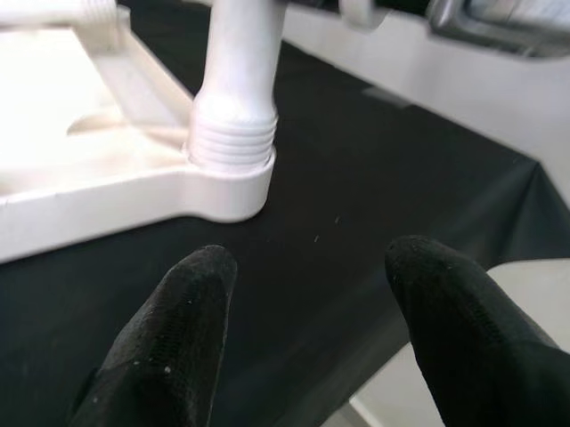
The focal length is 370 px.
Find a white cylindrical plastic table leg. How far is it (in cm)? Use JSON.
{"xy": [234, 115], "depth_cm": 20.4}
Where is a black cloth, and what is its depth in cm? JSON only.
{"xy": [493, 369], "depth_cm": 6.1}
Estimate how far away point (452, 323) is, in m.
0.07
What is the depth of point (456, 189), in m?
0.31
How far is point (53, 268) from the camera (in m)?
0.20
